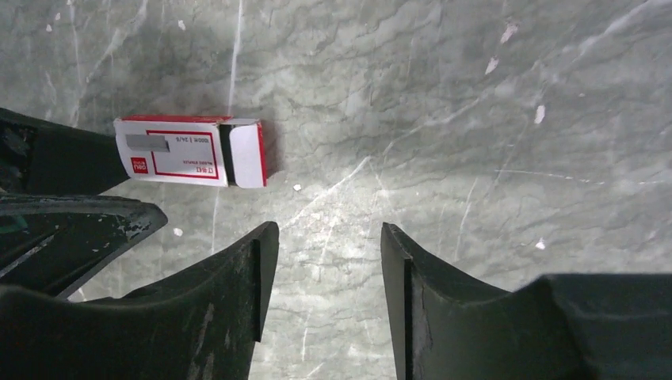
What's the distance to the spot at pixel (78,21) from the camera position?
200 mm
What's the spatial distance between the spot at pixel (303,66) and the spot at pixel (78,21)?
142 mm
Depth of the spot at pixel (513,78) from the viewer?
155 mm
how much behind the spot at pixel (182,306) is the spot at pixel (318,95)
115 mm
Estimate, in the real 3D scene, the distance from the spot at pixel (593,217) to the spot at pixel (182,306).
184 mm
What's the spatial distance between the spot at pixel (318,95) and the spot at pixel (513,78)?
94 mm
